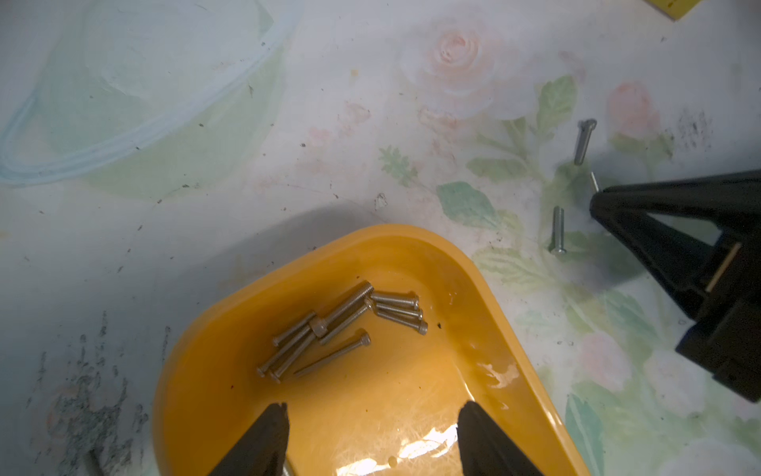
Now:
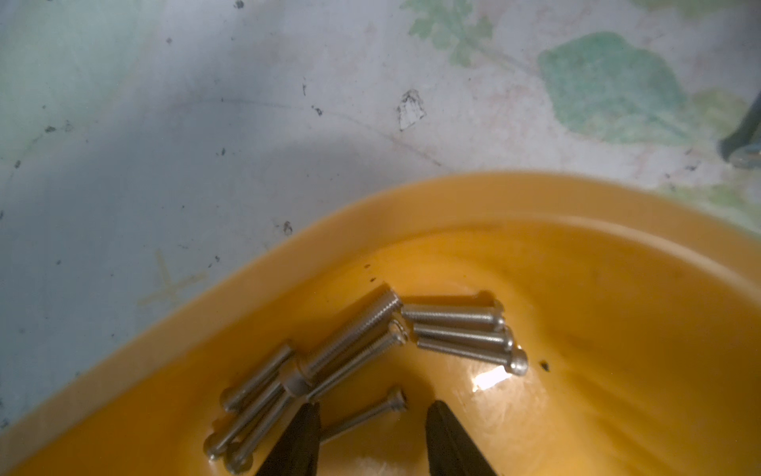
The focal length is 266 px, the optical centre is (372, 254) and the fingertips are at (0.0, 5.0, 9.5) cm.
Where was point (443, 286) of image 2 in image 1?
[391, 281]
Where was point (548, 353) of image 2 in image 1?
[440, 319]
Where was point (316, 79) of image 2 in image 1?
[337, 182]
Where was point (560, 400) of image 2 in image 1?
[445, 340]
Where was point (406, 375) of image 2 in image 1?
[371, 330]
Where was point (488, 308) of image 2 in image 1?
[412, 298]
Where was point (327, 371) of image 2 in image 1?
[335, 324]
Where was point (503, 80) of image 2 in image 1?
[421, 194]
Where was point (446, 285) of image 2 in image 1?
[394, 284]
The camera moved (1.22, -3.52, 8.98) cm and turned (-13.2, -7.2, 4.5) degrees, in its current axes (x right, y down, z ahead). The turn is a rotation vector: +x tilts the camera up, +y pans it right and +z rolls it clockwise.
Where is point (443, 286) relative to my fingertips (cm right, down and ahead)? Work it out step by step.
Match in image 1: (391, 281)
Lens distortion: small
Corrected for the turn = (391, 281) rotated by (13.2, 7.2, -4.5) degrees = (425, 216)
Parallax in y = 216 − 286 = -70 px
Pixels from centre = 216 − 254 = -38 px
Depth = (focal length × move down − pixels from centre × move ahead) / parallax = (266 × (-3.52) − (-38) × 8.98) / (-70) = (-936.32 − (-341.24)) / (-70) = -595.08 / (-70) = 8.5 cm
Right of the camera = (x − centre x) × depth / focal length = (443 − 372) × 8.5 / 266 = 2.3 cm
Down from the camera = (y − centre y) × depth / focal length = (286 − 254) × 8.5 / 266 = 1.0 cm
From the fingertips = (right, down, depth) − fingertips = (2.3, 1.0, 8.5) − (0.0, 5.0, 9.5) = (2.3, -4.0, -1.0) cm
Would the fingertips close on that exact spot? no
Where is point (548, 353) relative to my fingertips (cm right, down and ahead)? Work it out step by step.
Match in image 1: (440, 319)
Lens distortion: small
Corrected for the turn = (440, 319) rotated by (13.2, 7.2, -4.5) degrees = (477, 251)
Parallax in y = 251 − 353 = -102 px
Pixels from centre = 251 − 254 = -3 px
Depth = (focal length × move down − pixels from centre × move ahead) / parallax = (266 × (-3.52) − (-3) × 8.98) / (-102) = (-936.32 − (-26.94)) / (-102) = -909.38 / (-102) = 8.9 cm
Right of the camera ≈ 5.9 cm
Down from the camera ≈ 3.1 cm
From the fingertips = (right, down, depth) − fingertips = (5.9, 3.1, 8.9) − (0.0, 5.0, 9.5) = (5.9, -1.9, -0.6) cm
Would the fingertips close on that exact spot? no
